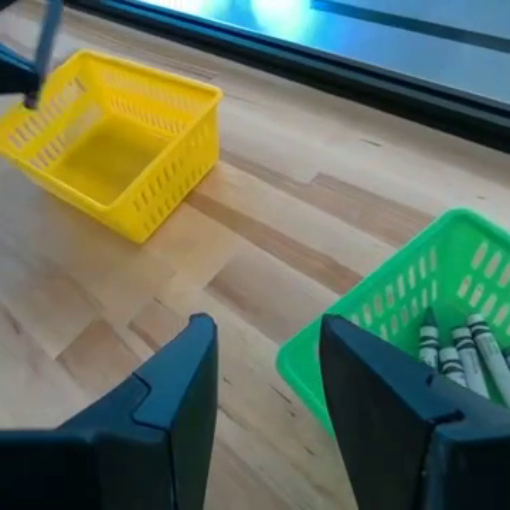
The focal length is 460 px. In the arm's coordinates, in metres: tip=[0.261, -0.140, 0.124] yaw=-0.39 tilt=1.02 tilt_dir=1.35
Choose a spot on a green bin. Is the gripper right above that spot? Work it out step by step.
Green bin: at (506, 284)
Spot straight below the gripper: (327, 460)
Offset right in the image: about 0.089 m
Offset up in the image: about 0.062 m
Image right, in the arm's axes = (cos(yaw), sin(yaw)) = (cos(-0.39), sin(-0.39)) = (0.925, -0.380)
Image up, in the arm's axes = (-sin(yaw), cos(yaw)) = (0.380, 0.925)
Move = offset right * image right + offset up * image up = 0.089 * (0.925, -0.380) + 0.062 * (0.380, 0.925) = (0.106, 0.024) m
Goal = tip + move = (0.261, -0.140) + (0.106, 0.024) = (0.367, -0.116) m
Distance to move = sqrt(0.106^2 + 0.024^2) = 0.109 m
Lined up (within 0.02 m)? 0.109 >= 0.02, so no
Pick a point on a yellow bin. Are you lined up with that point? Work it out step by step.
Yellow bin: at (116, 135)
Spot straight below the gripper: (327, 460)
Offset right in the image: about -0.144 m
Offset up in the image: about 0.258 m
Image right, in the arm's axes = (cos(yaw), sin(yaw)) = (cos(-0.39), sin(-0.39)) = (0.925, -0.380)
Image up, in the arm's axes = (-sin(yaw), cos(yaw)) = (0.380, 0.925)
Move = offset right * image right + offset up * image up = -0.144 * (0.925, -0.380) + 0.258 * (0.380, 0.925) = (-0.035, 0.293) m
Goal = tip + move = (0.261, -0.140) + (-0.035, 0.293) = (0.226, 0.153) m
Distance to move = sqrt((-0.035)^2 + 0.293^2) = 0.295 m
Lined up (within 0.02 m)? 0.295 >= 0.02, so no
